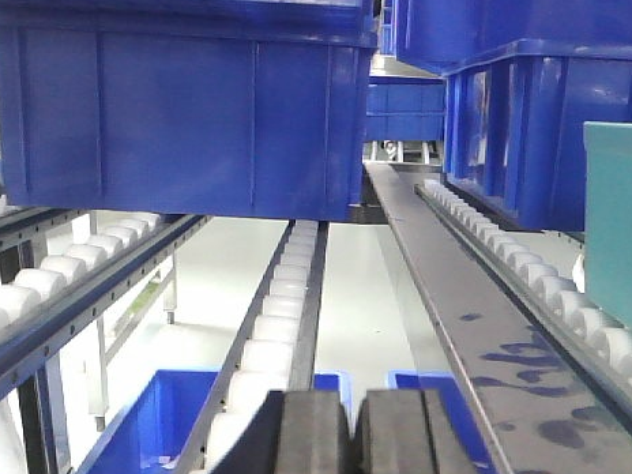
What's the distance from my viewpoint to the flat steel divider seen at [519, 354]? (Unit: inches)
11.7 inches
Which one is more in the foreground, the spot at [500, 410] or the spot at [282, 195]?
The spot at [500, 410]
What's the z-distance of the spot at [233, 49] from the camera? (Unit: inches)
23.2 inches
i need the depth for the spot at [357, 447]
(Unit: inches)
3.7 inches
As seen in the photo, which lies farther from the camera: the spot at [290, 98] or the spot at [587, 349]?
The spot at [290, 98]
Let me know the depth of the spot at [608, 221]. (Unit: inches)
14.8 inches
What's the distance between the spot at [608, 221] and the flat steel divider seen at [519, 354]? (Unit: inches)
4.8 inches
